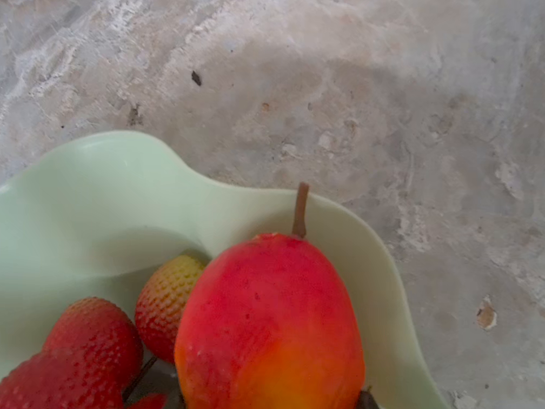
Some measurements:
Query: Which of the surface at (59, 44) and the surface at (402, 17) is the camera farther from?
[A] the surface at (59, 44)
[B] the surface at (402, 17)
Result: A
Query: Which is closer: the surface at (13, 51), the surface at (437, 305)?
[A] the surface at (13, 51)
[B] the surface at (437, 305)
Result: B
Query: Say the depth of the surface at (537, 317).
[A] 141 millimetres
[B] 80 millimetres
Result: A
